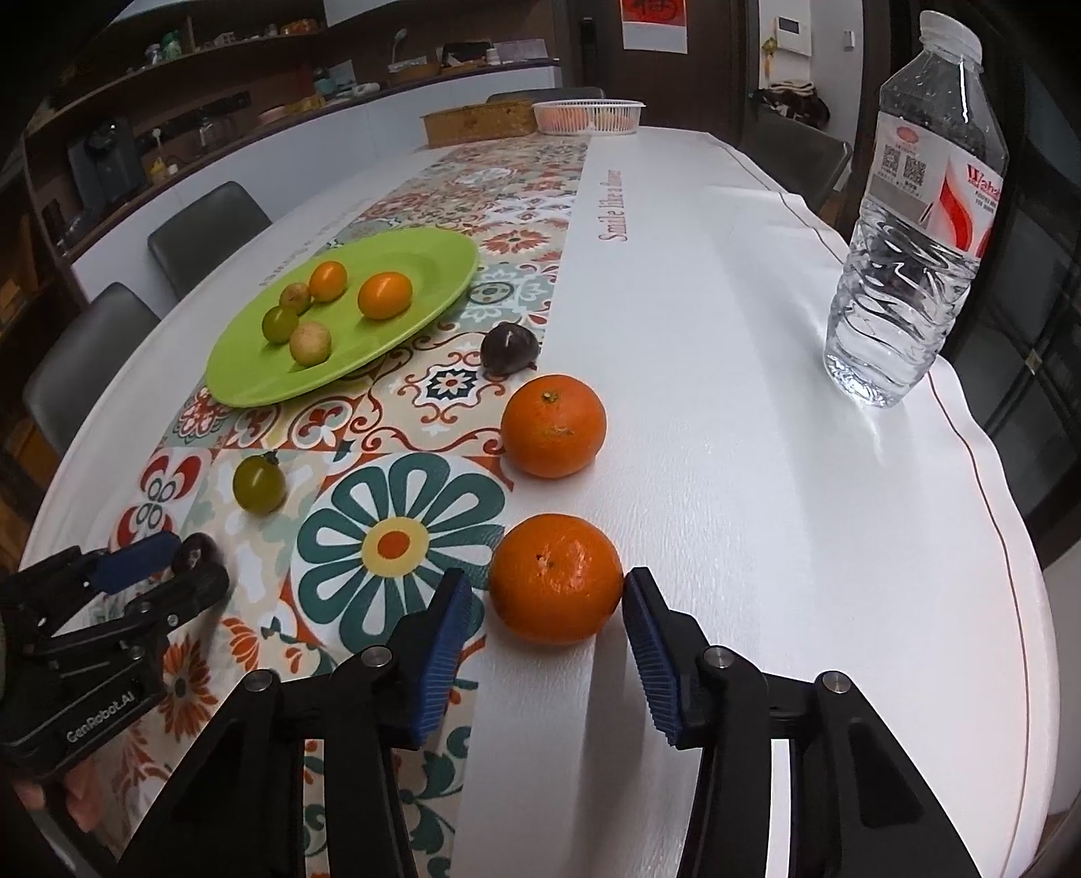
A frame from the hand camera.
**Question:** Swinging the camera left or right would put the green plate located at (x=249, y=370) closer to the centre of view. Which is it?
**Answer:** left

**Question:** A person stands in front of the camera, facing it. Which of their hands, left or right, is farther from the green plate located at (x=249, y=370)?
**Answer:** left

**Question:** Sweeping sideways from the photo's centre, which direction gets you to the green fruit located at (x=261, y=492) before you hit the edge, right or left?
**Answer:** left

**Question:** Imagine a barrier running down the right edge of the frame. Which would be nearer to it sideways, the bright orange mandarin located at (x=557, y=574) or the green fruit located at (x=261, y=492)?
**Answer:** the bright orange mandarin

